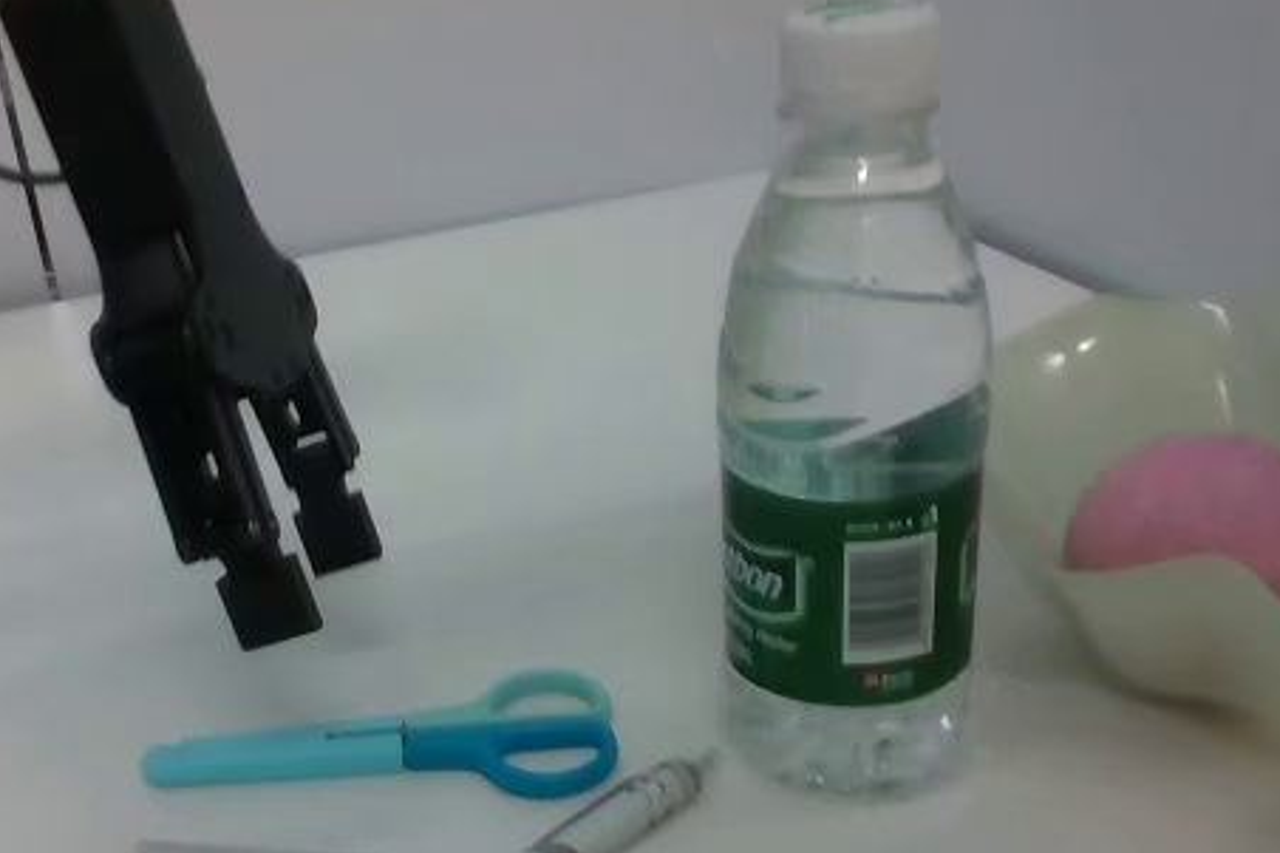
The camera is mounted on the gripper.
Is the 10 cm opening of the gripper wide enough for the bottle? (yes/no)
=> Yes.
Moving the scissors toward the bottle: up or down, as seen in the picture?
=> up
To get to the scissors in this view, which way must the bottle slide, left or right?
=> left
